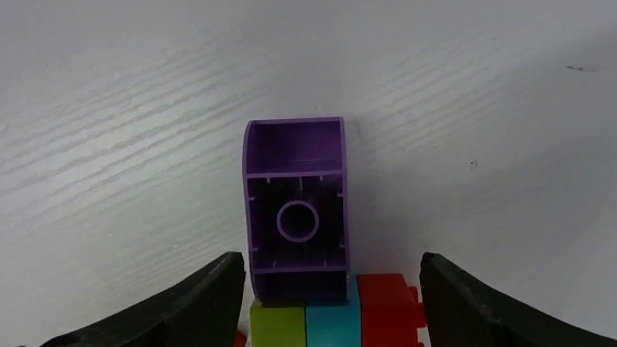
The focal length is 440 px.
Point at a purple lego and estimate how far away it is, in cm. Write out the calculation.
Position in the image: (294, 156)
Edge pixels: (292, 119), (299, 300)
Size in pixels = √((299 − 292)² + (300 − 119)²) = 181 px
True size ≈ 6.2 cm
Depth = focal length × true size / size in pixels = 440 × 6.2 / 181 = 15.1 cm
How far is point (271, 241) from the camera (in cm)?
14.2
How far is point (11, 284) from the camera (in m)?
0.183
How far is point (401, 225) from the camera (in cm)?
17.9
